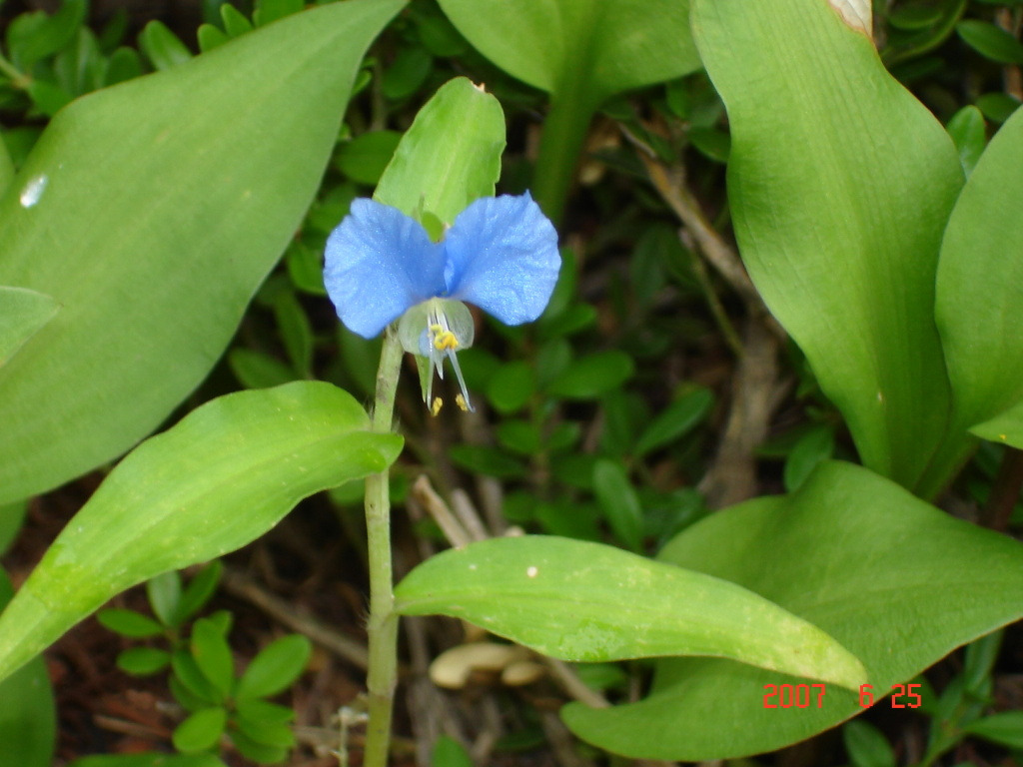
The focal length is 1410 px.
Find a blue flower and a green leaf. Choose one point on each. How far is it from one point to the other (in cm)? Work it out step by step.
Blue flower: pixel (440, 274), depth ≈ 14.5 cm
Green leaf: pixel (615, 605), depth ≈ 14.7 cm
Difference across the image ≈ 3.9 cm
Depth difference = 14.7 − 14.5 = 0.2 cm
Distance = √(difference across the image² + depth difference²) = √(3.9² + 0.2²) = 3.9 cm
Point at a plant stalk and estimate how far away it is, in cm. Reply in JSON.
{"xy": [561, 146], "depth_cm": 19.9}
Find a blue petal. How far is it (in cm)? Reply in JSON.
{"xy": [380, 266], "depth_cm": 14.1}
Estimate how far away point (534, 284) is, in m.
0.145
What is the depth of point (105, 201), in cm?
16.6
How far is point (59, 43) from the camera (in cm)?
18.5
